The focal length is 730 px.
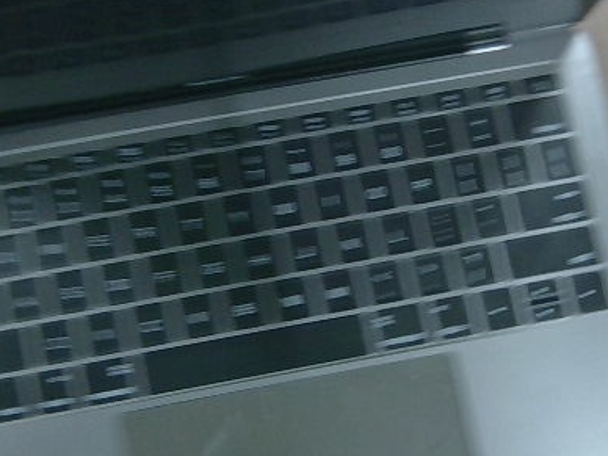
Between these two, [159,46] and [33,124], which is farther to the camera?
[33,124]

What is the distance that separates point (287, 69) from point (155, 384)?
0.15 metres

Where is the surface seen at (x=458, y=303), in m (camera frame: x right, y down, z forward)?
(0.067, 0.033, 0.310)

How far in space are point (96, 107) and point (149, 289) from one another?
8.3cm

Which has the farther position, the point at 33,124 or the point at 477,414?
the point at 33,124

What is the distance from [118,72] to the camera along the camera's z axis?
320 millimetres

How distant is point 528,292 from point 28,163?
0.741 feet

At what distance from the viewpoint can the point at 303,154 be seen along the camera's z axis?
12.61 inches

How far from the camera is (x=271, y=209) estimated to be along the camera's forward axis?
1.044ft

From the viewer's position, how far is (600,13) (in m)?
0.33

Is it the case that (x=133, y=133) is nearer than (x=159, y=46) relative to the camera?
No

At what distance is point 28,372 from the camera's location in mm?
318

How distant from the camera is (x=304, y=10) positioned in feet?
0.96

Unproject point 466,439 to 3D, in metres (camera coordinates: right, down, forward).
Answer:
(0.069, 0.091, 0.307)

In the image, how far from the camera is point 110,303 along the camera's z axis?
31.9 cm

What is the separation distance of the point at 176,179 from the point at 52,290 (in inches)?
2.80

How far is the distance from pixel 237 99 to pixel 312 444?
154mm

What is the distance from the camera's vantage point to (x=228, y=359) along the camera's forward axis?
313mm

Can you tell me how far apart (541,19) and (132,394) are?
0.790ft

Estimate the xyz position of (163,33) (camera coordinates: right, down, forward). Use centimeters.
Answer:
(-5.6, -7.8, 29.8)

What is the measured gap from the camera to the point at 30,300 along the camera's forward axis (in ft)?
1.05
